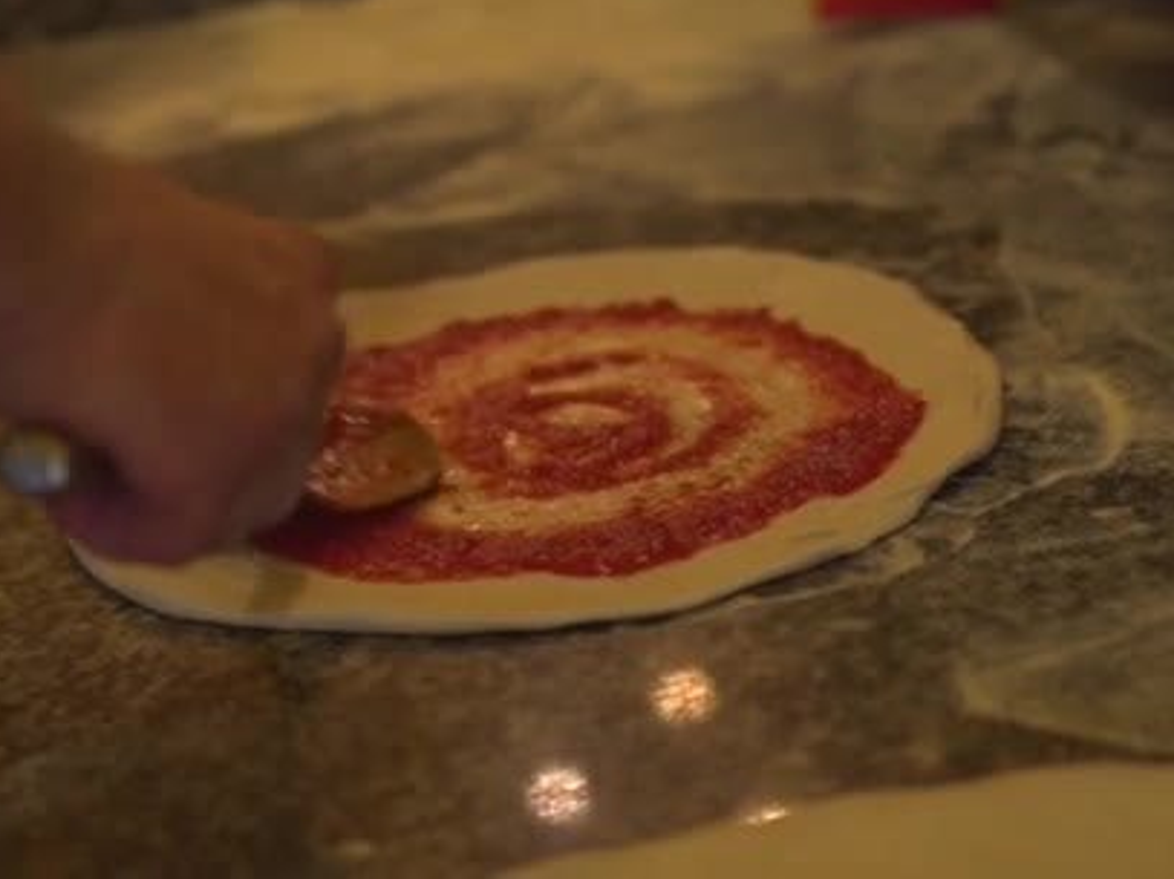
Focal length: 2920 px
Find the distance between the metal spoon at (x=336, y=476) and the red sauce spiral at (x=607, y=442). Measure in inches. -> Best guess: 3.7 in.
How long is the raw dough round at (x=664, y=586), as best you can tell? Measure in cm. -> Somewhere around 29.0 cm.
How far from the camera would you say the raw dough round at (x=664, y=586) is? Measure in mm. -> Somewhere near 879 mm.
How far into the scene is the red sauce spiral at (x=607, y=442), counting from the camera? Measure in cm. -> It's 96.9 cm away.
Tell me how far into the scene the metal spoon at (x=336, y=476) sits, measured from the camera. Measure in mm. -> It's 935 mm away.
